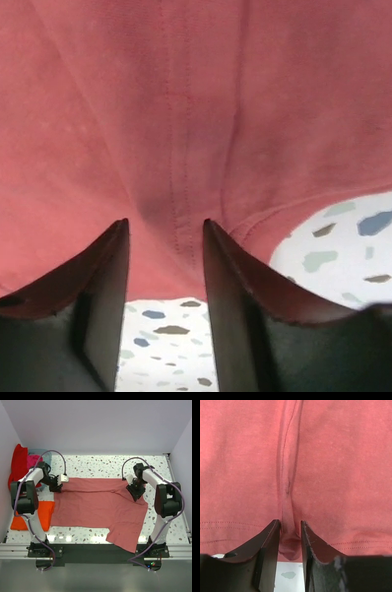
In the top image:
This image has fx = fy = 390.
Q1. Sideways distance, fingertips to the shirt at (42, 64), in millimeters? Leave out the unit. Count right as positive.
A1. -43

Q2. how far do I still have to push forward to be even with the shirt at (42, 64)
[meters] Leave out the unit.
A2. 0.036

